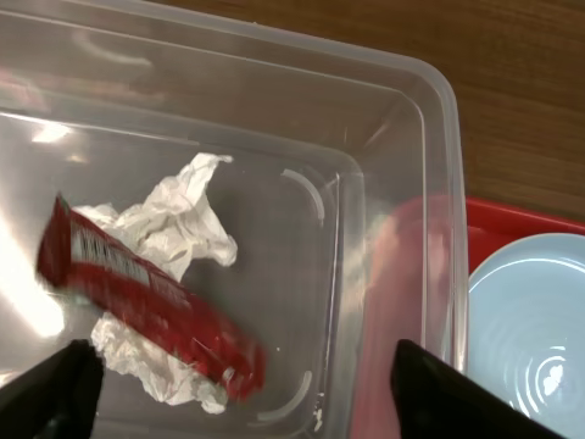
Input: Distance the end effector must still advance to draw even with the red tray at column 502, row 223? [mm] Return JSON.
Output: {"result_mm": 159}
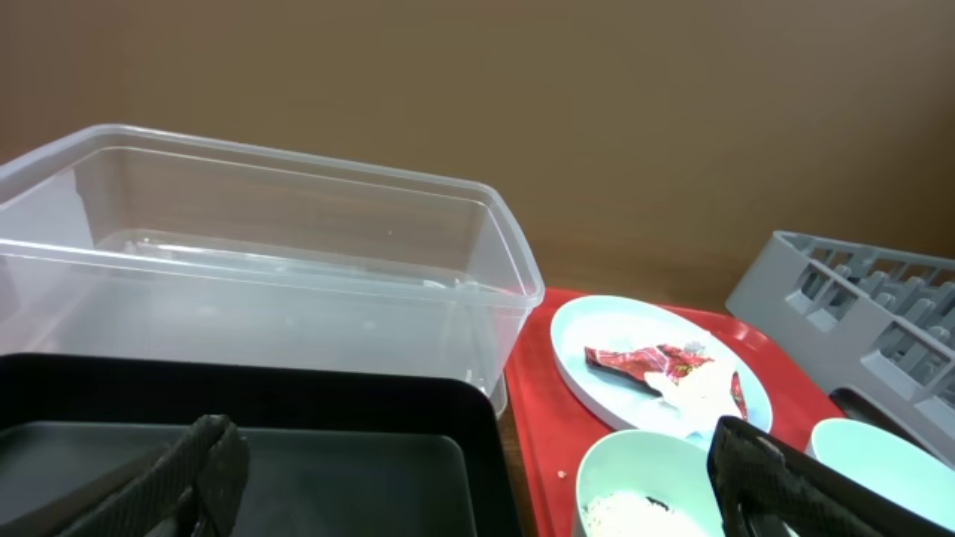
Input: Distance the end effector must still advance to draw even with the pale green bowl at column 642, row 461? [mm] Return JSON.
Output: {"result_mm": 141}
